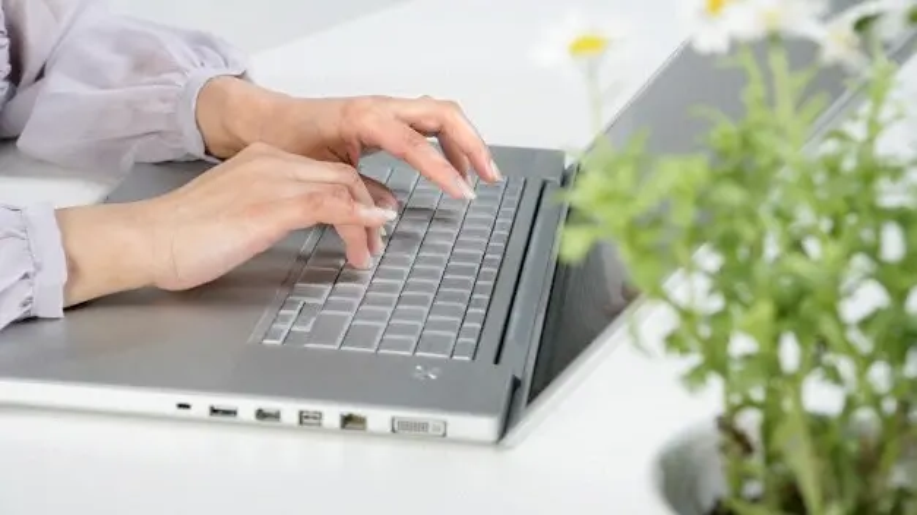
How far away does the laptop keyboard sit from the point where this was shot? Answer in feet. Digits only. 4
